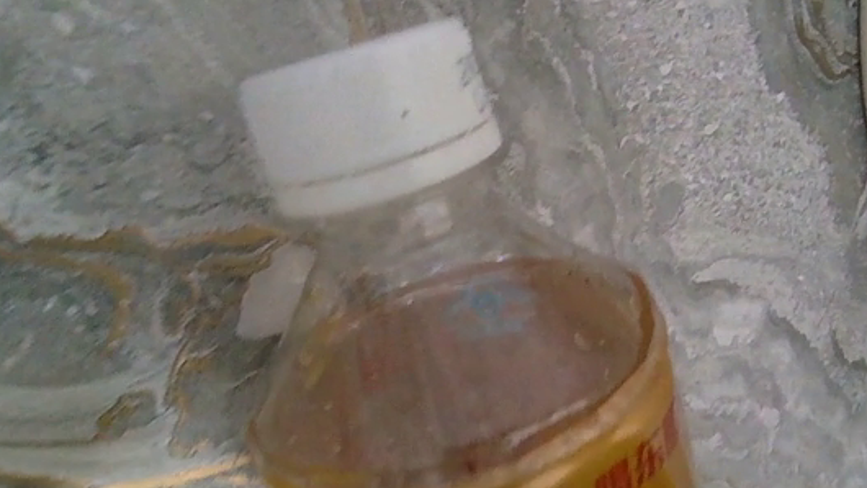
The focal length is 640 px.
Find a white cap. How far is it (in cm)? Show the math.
Location: (359, 126)
Edge pixels: (260, 157), (482, 88)
Size in pixels = sqrt((482 - 260)^2 + (157 - 88)^2) = 232 px
Physical size ≈ 2.8 cm
Depth = focal length * physical size / size in pixels = 640 * 2.8 / 232 = 7.7 cm
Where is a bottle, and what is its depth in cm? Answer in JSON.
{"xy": [468, 446], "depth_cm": 7.2}
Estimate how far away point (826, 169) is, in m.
0.197
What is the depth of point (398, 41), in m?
0.069
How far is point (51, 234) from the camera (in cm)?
9.5
